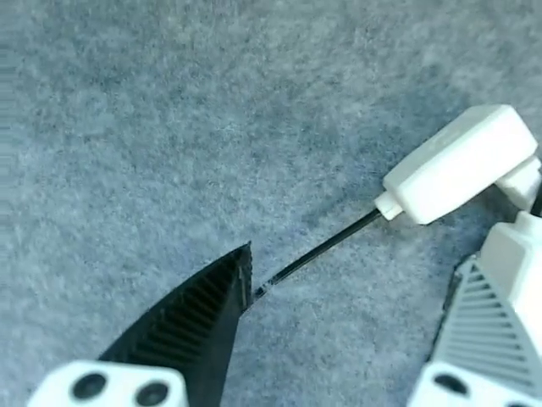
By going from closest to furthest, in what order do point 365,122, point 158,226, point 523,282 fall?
point 523,282 → point 365,122 → point 158,226

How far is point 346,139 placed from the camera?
17.2cm

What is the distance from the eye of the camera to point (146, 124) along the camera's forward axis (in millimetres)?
191

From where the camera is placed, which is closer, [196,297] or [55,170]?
[196,297]

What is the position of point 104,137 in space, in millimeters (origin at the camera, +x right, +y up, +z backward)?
(-84, 34, -197)

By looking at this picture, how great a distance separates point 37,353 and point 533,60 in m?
0.289

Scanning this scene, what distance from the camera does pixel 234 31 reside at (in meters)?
0.177

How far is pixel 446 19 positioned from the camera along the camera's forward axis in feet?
0.521

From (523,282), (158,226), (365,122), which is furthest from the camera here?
(158,226)

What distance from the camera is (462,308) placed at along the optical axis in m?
0.096

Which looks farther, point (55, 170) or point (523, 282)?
point (55, 170)

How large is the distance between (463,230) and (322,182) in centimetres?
6.4

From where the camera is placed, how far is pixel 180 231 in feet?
0.636

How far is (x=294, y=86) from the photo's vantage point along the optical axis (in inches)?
6.86

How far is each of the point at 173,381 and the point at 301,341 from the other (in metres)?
0.122

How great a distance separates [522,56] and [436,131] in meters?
0.043

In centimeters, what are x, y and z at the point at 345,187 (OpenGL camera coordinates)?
(3.5, 0.8, -17.4)

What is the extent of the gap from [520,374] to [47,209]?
0.218 m

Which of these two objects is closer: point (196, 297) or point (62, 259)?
point (196, 297)

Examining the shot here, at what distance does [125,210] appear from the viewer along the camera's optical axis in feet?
0.654

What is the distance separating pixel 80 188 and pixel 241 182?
8.8 cm

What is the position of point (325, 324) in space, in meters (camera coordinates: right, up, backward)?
(0.027, -0.057, -0.183)

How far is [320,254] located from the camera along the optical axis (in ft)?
0.589
